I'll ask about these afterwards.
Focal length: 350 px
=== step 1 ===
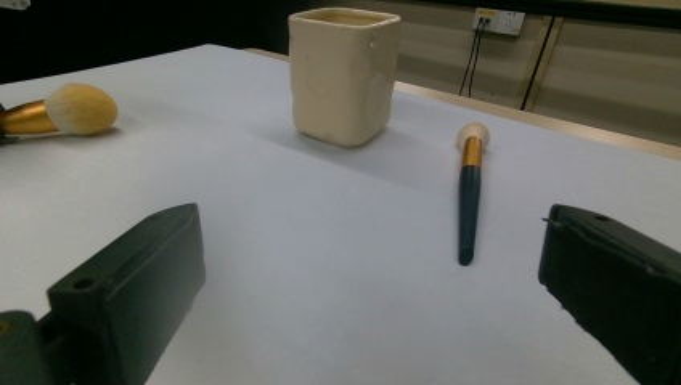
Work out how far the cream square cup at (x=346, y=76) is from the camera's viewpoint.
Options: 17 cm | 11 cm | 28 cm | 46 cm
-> 28 cm
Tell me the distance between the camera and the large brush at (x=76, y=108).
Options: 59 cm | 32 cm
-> 32 cm
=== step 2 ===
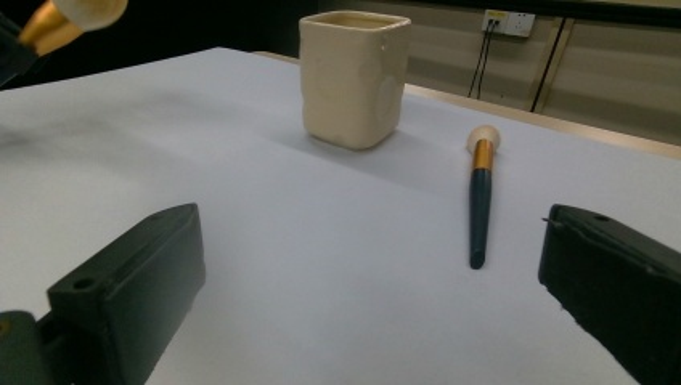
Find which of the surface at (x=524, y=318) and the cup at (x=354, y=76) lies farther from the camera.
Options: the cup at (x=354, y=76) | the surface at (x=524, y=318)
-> the cup at (x=354, y=76)
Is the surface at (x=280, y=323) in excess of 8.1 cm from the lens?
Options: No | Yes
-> Yes
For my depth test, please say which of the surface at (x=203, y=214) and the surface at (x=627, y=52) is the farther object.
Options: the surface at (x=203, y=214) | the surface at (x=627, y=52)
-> the surface at (x=627, y=52)
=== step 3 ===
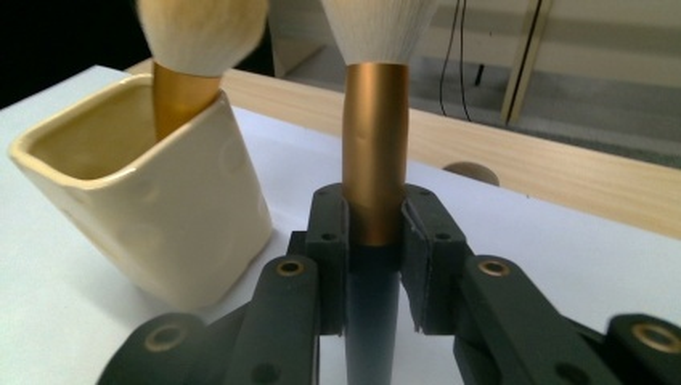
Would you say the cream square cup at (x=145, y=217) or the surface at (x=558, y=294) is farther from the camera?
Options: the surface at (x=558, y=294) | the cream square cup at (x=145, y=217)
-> the surface at (x=558, y=294)
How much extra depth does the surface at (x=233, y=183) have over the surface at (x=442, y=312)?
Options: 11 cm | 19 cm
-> 11 cm
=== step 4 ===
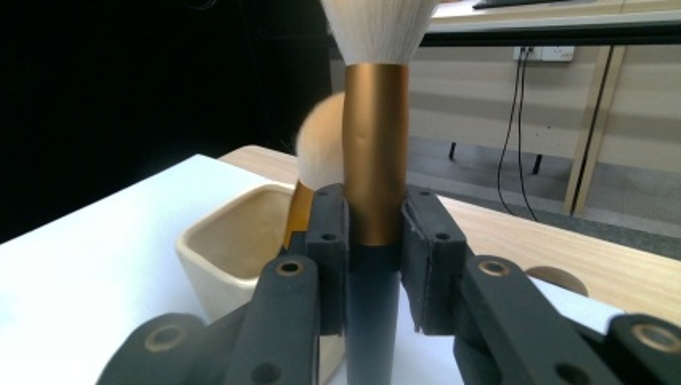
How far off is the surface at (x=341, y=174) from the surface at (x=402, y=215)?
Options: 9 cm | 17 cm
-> 9 cm
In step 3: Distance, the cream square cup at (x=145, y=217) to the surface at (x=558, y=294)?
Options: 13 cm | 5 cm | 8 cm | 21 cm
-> 21 cm
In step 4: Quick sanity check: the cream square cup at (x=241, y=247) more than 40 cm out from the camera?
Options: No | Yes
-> No
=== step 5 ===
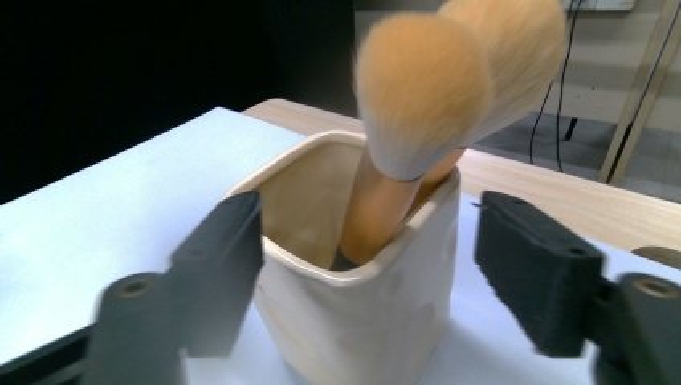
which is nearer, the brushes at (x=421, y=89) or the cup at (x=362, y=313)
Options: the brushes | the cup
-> the brushes
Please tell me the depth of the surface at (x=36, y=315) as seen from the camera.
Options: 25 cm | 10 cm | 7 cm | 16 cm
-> 25 cm
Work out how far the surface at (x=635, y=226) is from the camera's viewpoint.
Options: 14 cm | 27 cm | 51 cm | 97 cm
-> 27 cm
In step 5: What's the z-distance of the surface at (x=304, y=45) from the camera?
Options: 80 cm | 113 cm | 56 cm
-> 113 cm
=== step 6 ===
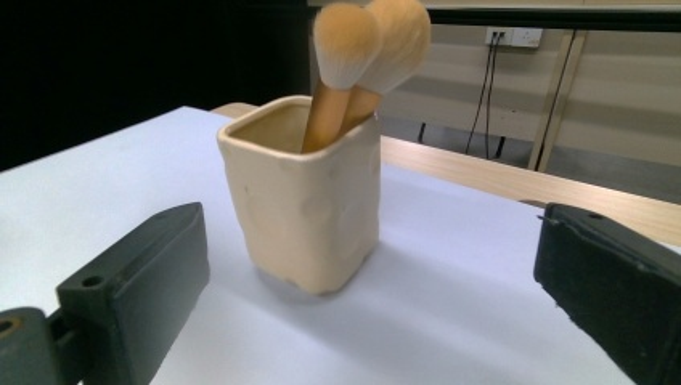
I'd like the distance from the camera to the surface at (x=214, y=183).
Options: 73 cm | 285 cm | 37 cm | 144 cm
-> 37 cm
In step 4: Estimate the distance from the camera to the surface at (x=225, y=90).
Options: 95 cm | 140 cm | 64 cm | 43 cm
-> 140 cm
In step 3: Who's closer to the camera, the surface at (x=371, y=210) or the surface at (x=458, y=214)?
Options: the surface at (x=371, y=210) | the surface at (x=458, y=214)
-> the surface at (x=371, y=210)
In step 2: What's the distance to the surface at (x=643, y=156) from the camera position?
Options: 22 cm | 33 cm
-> 33 cm
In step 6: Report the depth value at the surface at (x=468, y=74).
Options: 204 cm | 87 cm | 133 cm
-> 133 cm
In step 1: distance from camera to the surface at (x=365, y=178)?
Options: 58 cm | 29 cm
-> 29 cm
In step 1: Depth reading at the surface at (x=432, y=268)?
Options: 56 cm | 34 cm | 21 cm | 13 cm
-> 21 cm
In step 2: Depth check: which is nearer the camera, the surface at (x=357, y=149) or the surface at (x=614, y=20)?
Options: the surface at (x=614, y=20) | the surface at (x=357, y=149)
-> the surface at (x=357, y=149)
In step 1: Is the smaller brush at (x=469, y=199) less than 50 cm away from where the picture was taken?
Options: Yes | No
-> Yes
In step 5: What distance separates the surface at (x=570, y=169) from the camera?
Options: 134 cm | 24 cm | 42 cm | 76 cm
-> 134 cm
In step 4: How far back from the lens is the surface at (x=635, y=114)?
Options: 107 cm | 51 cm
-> 107 cm
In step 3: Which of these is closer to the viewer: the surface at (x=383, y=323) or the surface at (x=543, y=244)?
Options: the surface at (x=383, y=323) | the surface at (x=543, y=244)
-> the surface at (x=383, y=323)
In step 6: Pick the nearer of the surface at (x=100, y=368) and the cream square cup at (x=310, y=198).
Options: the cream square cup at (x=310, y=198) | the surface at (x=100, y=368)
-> the surface at (x=100, y=368)
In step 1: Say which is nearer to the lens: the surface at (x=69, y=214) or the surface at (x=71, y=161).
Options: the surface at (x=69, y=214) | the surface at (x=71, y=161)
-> the surface at (x=69, y=214)
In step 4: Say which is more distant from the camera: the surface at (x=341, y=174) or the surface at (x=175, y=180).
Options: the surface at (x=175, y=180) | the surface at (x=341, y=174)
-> the surface at (x=175, y=180)
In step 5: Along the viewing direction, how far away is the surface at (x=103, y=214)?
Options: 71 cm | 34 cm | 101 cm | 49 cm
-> 34 cm
